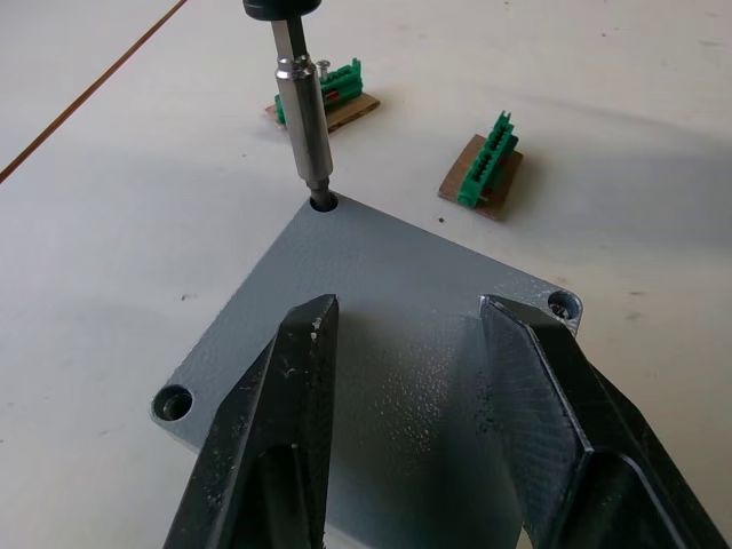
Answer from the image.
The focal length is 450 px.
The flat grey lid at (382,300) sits 10.2 cm from the camera.
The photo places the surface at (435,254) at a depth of 10.9 cm.
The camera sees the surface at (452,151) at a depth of 21.6 cm.
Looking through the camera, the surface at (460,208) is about 19.8 cm away.
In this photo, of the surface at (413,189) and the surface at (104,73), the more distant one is the surface at (104,73).
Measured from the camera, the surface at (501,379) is 8.4 cm away.
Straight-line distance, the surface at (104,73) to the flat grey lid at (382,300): 22.5 cm.
